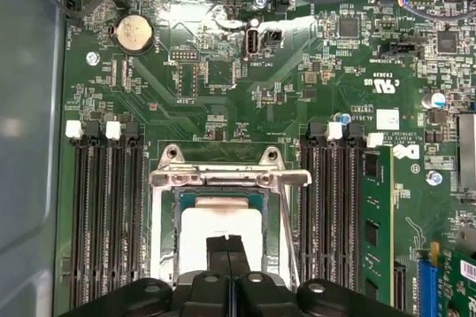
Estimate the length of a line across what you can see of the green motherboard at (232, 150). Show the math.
Physical size ≈ 22.4 cm
Endpoints: (60, 150), (458, 150)
Apparent size = 458 - 60 = 398 px
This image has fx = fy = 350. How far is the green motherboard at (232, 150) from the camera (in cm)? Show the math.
Distance from the camera = focal length × physical size / apparent size = 350 × 22.4 / 398 = 19.7 cm
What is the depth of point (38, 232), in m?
0.176
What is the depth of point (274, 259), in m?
0.191
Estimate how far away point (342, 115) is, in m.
0.192
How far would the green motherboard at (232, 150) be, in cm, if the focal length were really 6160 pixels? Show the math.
Distance from the camera = focal length × physical size / apparent size = 6160 × 22.4 / 398 = 346.7 cm
